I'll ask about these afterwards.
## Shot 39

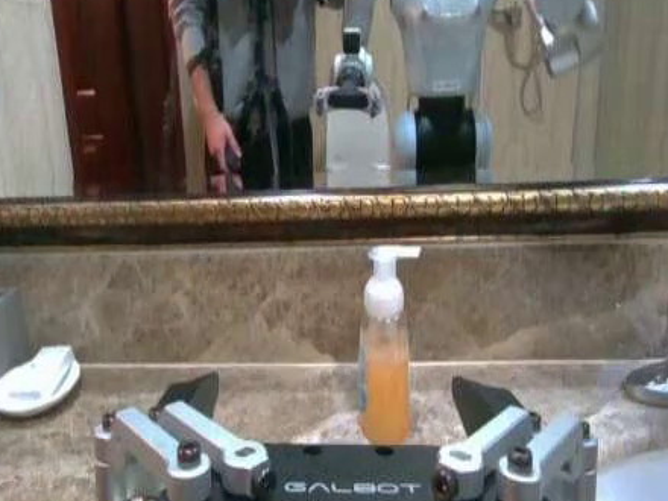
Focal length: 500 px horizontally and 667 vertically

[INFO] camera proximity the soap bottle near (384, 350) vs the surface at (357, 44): the soap bottle near (384, 350)
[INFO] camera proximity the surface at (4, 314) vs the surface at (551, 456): the surface at (551, 456)
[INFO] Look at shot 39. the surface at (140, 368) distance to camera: 529 mm
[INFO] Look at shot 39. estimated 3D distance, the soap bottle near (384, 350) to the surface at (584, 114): 2151 mm
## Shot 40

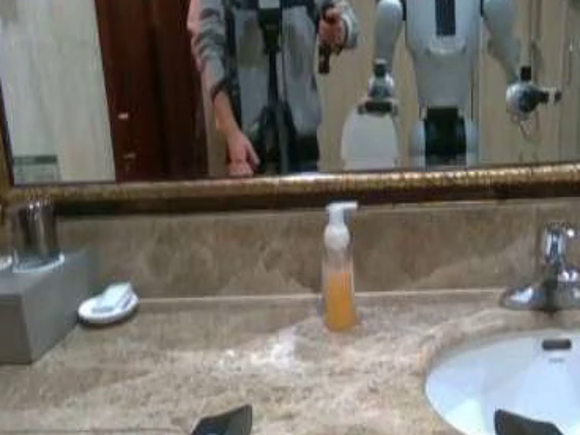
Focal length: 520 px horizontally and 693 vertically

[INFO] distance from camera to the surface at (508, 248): 731 mm
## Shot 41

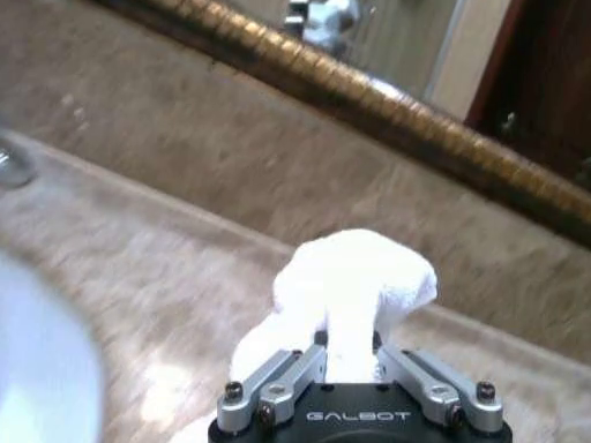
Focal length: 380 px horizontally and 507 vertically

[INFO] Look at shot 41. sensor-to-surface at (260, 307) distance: 244 mm
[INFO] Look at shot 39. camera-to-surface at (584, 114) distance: 2208 mm
